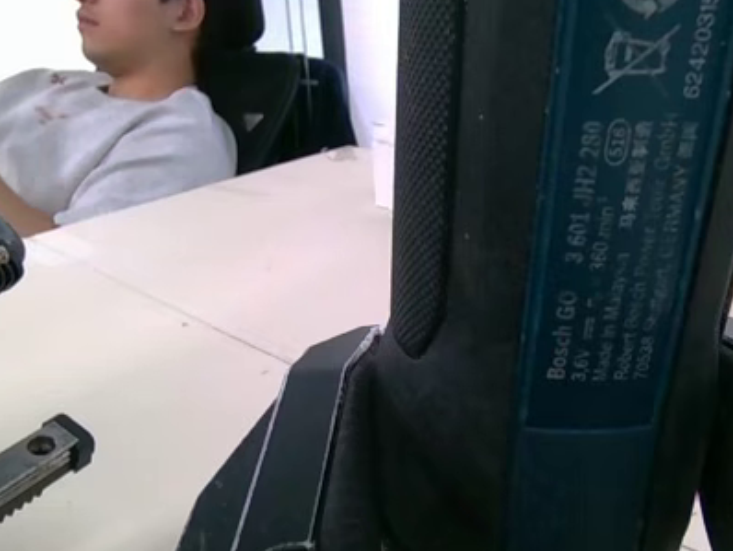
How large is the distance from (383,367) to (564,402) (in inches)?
0.81

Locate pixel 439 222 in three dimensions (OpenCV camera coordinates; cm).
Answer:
(0.7, -0.5, 6.5)

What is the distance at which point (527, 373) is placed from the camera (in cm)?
6.5

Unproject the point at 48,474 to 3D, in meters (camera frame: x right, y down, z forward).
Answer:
(-0.073, 0.046, 0.173)

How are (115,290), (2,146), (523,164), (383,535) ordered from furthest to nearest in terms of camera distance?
(2,146), (115,290), (383,535), (523,164)

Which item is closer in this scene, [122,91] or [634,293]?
[634,293]

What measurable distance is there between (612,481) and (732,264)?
0.079ft

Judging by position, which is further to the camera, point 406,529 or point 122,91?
point 122,91

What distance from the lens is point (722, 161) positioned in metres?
0.059

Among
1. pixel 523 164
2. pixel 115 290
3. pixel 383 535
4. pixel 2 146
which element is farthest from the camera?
pixel 2 146

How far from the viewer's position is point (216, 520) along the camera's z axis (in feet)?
0.203

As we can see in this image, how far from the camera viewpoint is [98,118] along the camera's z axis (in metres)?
1.005

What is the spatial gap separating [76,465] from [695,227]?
0.166 m

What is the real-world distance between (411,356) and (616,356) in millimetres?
20

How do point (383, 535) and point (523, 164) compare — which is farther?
point (383, 535)

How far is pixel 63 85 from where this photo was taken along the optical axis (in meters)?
1.069

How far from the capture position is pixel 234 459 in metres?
0.066

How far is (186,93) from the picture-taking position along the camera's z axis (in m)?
1.086

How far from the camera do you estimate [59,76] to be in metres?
1.090

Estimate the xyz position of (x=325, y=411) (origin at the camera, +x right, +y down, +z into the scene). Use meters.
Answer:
(-0.004, 0.013, 0.071)

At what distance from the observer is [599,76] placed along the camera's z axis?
5.7 centimetres

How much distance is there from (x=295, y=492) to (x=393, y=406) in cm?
1.7
